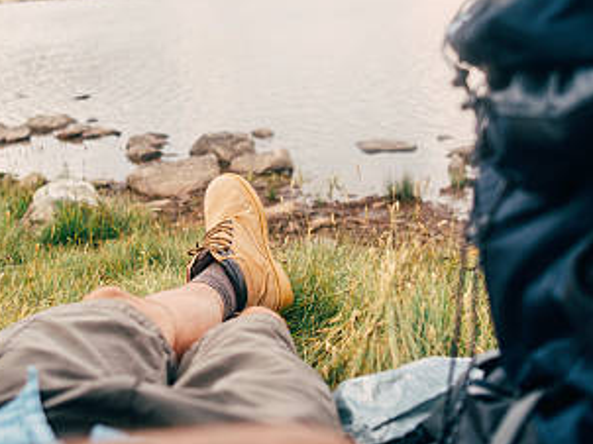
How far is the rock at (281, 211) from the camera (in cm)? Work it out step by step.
Edge pixels: (265, 213), (301, 206)
Real size ≈ 35.4 cm
Apparent size = √((301 - 265)² + (213 - 206)²) = 37 px
Focal length ≈ 620 px
Depth = focal length × real size / apparent size = 620 × 35.4 / 37 = 593.2 cm
